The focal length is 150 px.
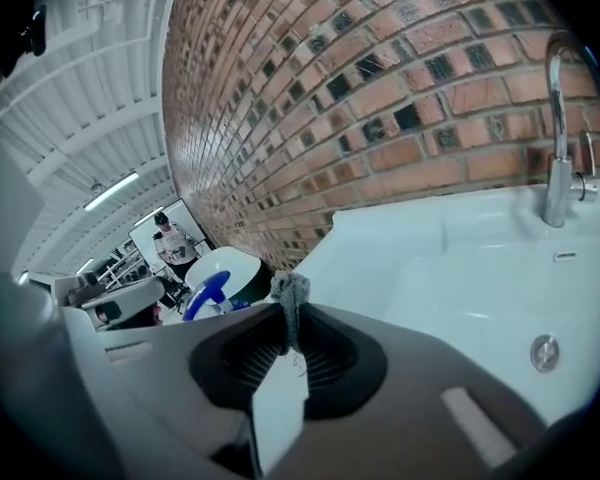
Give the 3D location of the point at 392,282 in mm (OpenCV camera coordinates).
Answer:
(155, 72, 229)

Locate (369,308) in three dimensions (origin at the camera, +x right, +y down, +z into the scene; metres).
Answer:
(0.108, 0.106, 0.213)

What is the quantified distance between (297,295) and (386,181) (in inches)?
12.69

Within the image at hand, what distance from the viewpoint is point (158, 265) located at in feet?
6.635

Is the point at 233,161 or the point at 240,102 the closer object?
the point at 240,102

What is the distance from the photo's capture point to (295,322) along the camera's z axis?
103 mm

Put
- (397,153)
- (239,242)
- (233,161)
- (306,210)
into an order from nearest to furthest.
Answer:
(397,153) → (306,210) → (233,161) → (239,242)

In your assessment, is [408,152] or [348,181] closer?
[408,152]

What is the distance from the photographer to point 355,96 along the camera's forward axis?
8.57 inches

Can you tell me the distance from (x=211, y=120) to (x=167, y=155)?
7.579 feet

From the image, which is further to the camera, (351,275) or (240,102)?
(240,102)

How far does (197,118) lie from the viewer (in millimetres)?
600

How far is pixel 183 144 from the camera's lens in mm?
976

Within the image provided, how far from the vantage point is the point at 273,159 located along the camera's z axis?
0.476m

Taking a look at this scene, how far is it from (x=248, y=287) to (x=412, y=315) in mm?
974

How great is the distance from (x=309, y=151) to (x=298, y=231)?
345mm

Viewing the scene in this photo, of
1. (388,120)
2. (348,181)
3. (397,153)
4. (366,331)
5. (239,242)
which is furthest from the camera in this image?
(239,242)

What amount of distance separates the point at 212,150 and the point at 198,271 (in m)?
1.439

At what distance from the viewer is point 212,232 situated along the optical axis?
2.214 meters

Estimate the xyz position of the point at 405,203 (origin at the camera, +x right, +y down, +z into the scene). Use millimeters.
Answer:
(237, -78, 293)

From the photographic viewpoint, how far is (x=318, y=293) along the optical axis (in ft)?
0.917

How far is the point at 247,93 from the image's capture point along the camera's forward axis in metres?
0.345

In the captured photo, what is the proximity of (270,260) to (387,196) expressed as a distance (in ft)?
3.086
